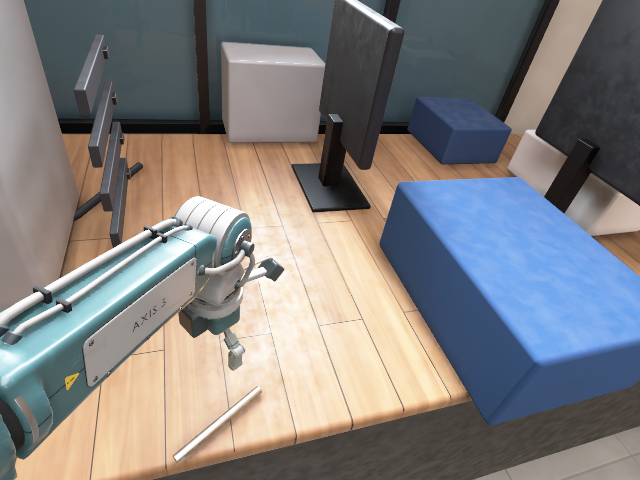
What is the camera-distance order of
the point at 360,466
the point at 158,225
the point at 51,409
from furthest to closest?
the point at 360,466, the point at 158,225, the point at 51,409

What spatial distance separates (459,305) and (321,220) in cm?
52.4

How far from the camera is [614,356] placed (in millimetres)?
720

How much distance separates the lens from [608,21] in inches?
44.47

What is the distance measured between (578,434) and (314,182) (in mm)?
1370

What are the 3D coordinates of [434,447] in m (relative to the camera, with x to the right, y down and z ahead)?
(0.313, 0.567, 1.097)

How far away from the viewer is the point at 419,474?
4.040 feet

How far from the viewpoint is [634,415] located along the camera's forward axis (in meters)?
1.587

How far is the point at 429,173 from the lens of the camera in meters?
1.557

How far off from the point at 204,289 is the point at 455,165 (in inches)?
56.23

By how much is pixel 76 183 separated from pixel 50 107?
1.009ft

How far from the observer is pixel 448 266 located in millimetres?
854

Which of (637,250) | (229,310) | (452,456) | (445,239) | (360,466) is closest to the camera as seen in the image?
(229,310)

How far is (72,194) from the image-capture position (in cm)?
105.8

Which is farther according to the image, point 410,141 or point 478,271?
point 410,141

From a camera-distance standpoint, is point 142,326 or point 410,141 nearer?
point 142,326

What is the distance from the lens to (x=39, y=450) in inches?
25.37

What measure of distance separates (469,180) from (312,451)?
2.556ft

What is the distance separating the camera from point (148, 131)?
1.575 m

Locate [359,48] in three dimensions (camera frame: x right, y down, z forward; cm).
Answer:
(10.4, -50.7, 106.2)

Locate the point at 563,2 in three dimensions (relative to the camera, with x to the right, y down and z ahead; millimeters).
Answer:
(1089, -1062, 1796)

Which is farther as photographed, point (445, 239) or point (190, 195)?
point (190, 195)

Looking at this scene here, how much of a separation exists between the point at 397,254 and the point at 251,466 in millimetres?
597
